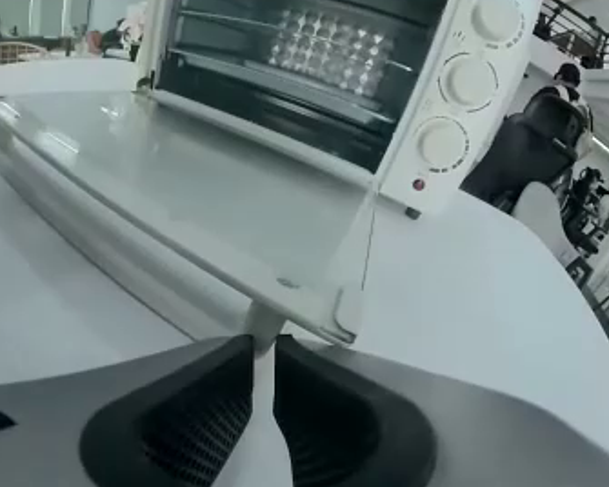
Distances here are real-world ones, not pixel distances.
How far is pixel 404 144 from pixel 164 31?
338 millimetres

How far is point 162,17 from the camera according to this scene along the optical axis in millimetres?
250

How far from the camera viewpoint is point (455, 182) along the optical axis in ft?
0.878

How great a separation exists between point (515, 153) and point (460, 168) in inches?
44.06

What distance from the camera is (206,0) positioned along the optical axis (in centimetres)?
28.4

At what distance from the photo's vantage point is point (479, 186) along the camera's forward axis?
1.196m

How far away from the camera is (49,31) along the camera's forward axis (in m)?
3.713

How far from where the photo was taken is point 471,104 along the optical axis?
0.716 ft

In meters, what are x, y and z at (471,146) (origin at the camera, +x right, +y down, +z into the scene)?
(0.165, -0.089, 0.241)

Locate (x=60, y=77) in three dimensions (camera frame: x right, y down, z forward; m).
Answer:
(-0.548, -0.368, 0.403)

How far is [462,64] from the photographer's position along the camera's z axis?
0.654ft

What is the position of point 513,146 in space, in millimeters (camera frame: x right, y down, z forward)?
(905, -379, 1004)

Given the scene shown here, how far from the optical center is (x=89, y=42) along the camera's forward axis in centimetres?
311.3

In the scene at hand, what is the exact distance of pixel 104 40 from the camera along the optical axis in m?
3.018

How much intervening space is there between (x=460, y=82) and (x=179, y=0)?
1.166ft
